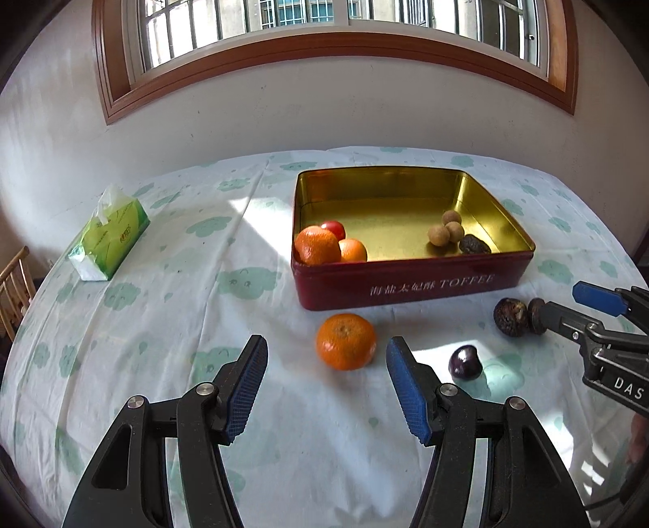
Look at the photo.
### Suppose I flip the picture like a mirror. Where does the small orange located at (345, 340) land relative to the green tissue pack located at (118, 222): left or right?
left

### Which side of the dark plum located at (465, 365), right or left in the camera view, faces away from the green tissue pack located at (118, 222)?
right

### Which image half, right or left, should the arm drop a lid in so it shares a side with the dark plum located at (465, 365)?
right

### If the camera moved only as far as the green tissue pack located at (118, 222) is away, would it still fall short of the small orange located at (345, 340)?
no

### If a loop walks image rows from top to bottom, which of the dark plum located at (465, 365) or the green tissue pack located at (118, 222) does it hit first?
the green tissue pack

### If the only one of the green tissue pack located at (118, 222) and the small orange located at (345, 340) left unmoved is the one nearest the lens, is the small orange located at (345, 340) left unmoved?
yes

